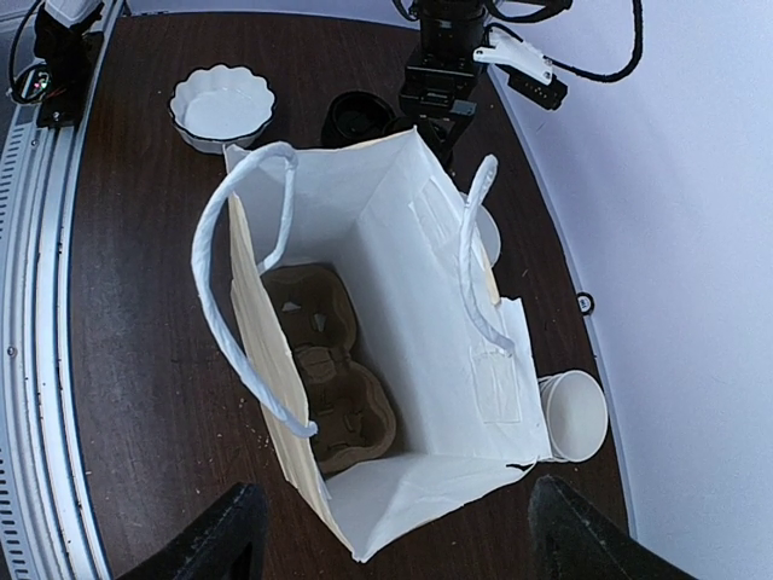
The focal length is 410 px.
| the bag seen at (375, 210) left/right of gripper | left |
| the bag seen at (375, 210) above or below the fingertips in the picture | above |
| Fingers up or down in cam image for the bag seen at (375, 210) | up |
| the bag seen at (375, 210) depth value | 314 mm |
